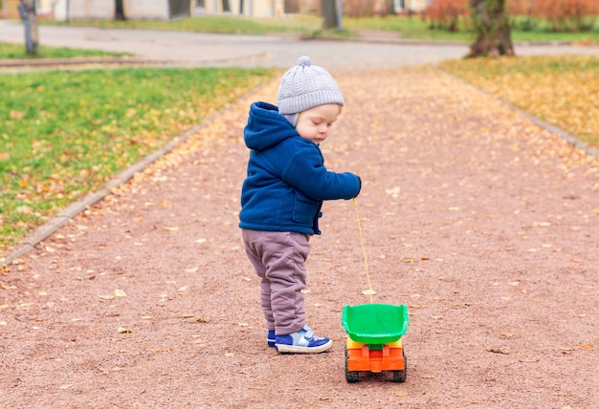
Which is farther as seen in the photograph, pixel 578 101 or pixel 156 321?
pixel 578 101

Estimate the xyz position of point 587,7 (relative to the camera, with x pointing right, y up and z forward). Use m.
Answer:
(12.51, 8.57, 39.78)

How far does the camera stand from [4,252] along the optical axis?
6809 mm

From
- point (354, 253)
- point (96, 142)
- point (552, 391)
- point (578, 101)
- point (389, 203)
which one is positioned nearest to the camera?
point (552, 391)

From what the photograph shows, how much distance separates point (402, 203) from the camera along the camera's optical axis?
871 centimetres

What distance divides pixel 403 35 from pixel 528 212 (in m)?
30.9

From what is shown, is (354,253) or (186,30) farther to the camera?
(186,30)

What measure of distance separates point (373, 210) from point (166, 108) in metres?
7.50

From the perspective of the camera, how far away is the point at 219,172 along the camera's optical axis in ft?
34.2

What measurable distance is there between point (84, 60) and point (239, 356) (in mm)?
20039

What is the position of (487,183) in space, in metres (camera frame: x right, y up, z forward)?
(1.94, 0.21, 9.47)

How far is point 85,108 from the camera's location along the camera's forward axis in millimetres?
14672

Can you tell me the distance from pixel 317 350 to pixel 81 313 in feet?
5.41

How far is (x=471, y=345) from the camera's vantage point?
189 inches

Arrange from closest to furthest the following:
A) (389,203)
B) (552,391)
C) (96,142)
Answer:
1. (552,391)
2. (389,203)
3. (96,142)

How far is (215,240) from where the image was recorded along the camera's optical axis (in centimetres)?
742

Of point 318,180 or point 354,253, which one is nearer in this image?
point 318,180

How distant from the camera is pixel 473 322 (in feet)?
17.1

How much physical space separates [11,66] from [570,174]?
54.0 ft

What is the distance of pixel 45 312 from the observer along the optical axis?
5.62 meters

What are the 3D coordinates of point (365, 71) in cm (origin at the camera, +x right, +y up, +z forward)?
(167, 339, 2331)

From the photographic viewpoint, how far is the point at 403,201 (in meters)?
8.79

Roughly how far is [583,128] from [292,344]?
8706 millimetres
